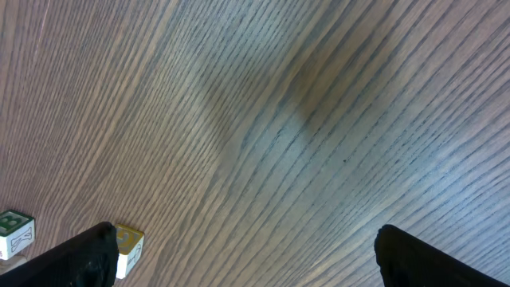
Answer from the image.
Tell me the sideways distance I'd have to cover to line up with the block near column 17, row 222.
Estimate: 9.4 inches left.
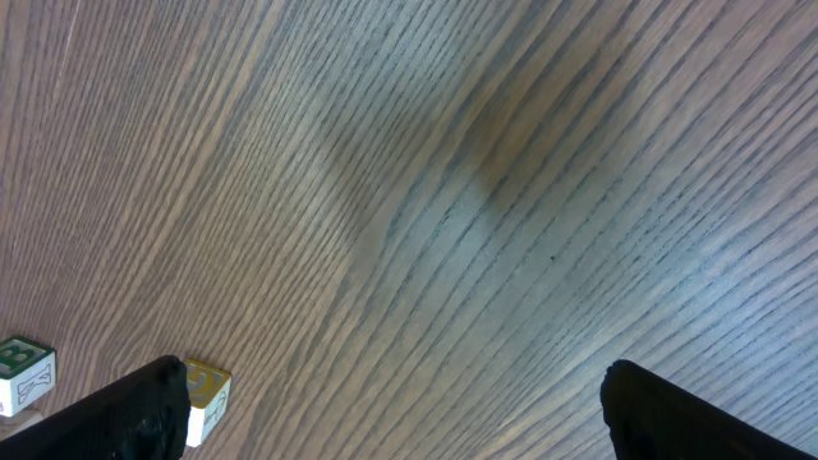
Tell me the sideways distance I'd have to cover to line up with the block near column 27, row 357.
Estimate: 9.4 inches left.
